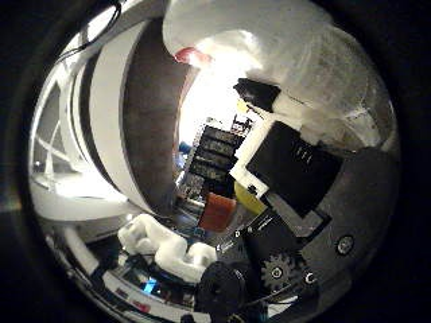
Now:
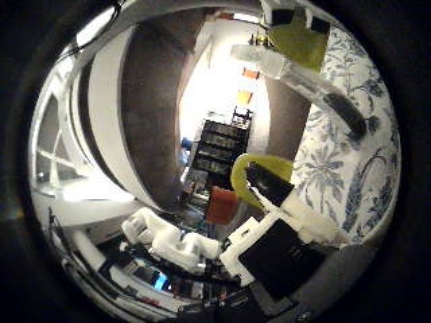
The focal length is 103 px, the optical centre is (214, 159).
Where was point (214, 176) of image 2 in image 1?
[210, 183]
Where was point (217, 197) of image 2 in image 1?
[213, 204]
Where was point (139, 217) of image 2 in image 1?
[138, 224]
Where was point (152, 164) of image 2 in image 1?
[149, 166]
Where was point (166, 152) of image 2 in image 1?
[163, 154]
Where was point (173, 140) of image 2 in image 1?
[171, 142]
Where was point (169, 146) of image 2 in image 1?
[166, 147]
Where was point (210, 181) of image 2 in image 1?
[206, 187]
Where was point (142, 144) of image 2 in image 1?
[140, 144]
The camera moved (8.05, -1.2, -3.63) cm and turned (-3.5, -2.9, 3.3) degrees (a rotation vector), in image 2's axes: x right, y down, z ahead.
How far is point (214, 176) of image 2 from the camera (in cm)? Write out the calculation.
Match in image 1: (210, 183)
Lens distortion: small
Without the rotation = (210, 183) rotated by (3.5, 2.9, -3.3) degrees = (216, 176)
Disparity in x = 216 - 214 = 2 px, too small to triangulate
Depth by eye ≈ 354.4 cm
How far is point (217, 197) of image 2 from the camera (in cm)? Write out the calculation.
Match in image 1: (213, 204)
Lens distortion: small
Without the rotation = (213, 204) rotated by (3.5, 2.9, -3.3) degrees = (221, 197)
Disparity in x = 221 - 217 = 4 px, too small to triangulate
Depth by eye ≈ 255.8 cm
